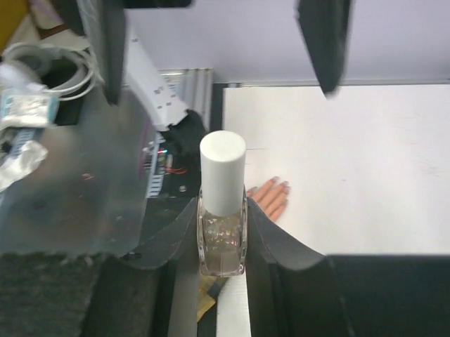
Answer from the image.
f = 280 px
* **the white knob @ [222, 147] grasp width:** 0.6 in
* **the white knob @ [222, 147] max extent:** 1.3 in
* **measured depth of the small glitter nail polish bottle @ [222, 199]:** 4.1 in
